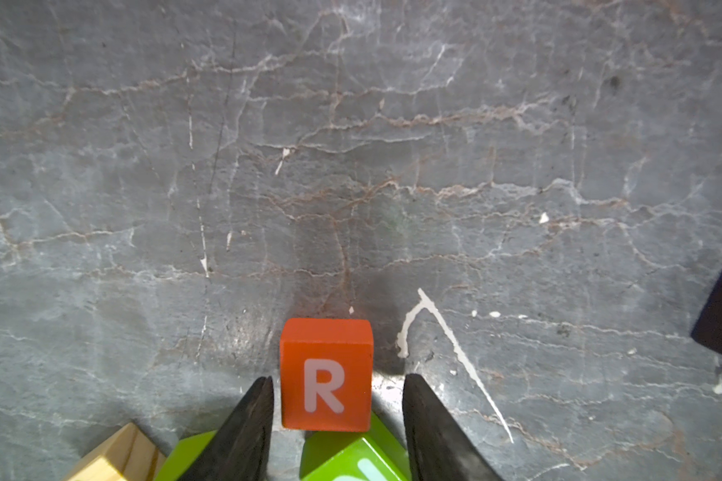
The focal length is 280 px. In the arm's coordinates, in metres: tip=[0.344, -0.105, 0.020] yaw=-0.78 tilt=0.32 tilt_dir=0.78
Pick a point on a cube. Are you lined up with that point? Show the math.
Cube: pixel (345, 461)
Going straight down, the gripper lands at: (338, 395)
Gap right in the image ≈ 0.002 m
Gap up in the image ≈ -0.018 m
Image right, in the arm's axes = (cos(yaw), sin(yaw)) = (cos(-0.78), sin(-0.78)) = (0.711, -0.703)
Image up, in the arm's axes = (-sin(yaw), cos(yaw)) = (0.703, 0.711)
Move = gap right · image right + gap up · image up = 0.002 · (0.711, -0.703) + (-0.018) · (0.703, 0.711) = (-0.011, -0.014) m
Target = tip + move = (0.344, -0.105) + (-0.011, -0.014) = (0.333, -0.119) m
Length of the move = √((-0.011)² + (-0.014)²) = 0.018 m
Lined up (within 0.02 m)? 0.018 < 0.02, so yes
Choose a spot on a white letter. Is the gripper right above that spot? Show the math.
White letter: pixel (315, 364)
Going straight down, the gripper lands at: (338, 395)
Gap right in the image ≈ -0.007 m
Gap up in the image ≈ 0.016 m
Image right, in the arm's axes = (cos(yaw), sin(yaw)) = (cos(-0.78), sin(-0.78)) = (0.711, -0.703)
Image up, in the arm's axes = (-sin(yaw), cos(yaw)) = (0.703, 0.711)
Move = gap right · image right + gap up · image up = -0.007 · (0.711, -0.703) + 0.016 · (0.703, 0.711) = (0.006, 0.016) m
Target = tip + move = (0.344, -0.105) + (0.006, 0.016) = (0.350, -0.089) m
Length of the move = √(0.006² + 0.016²) = 0.017 m
Lined up (within 0.02 m)? 0.017 < 0.02, so yes
